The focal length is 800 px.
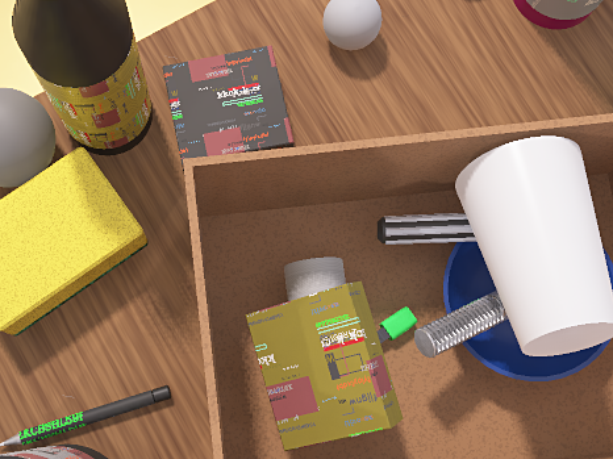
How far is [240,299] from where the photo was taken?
0.549 meters

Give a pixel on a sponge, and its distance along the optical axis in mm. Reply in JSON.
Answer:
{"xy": [45, 242], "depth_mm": 509}

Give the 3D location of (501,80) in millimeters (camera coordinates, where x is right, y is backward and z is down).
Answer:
(141, -606, -107)

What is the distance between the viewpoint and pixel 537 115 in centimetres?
60.3

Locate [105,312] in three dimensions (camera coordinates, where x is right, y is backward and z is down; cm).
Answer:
(-13.9, -54.1, 5.7)

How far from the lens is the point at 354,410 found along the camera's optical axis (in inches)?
18.28

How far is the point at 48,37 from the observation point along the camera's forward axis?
16.23 inches

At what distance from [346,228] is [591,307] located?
18.4cm

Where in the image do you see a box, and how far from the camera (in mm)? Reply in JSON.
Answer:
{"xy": [228, 104], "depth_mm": 554}

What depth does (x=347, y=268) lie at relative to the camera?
561mm

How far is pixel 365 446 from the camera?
534mm

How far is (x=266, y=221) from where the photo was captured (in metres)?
0.563

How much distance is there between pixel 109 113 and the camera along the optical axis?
0.496 metres
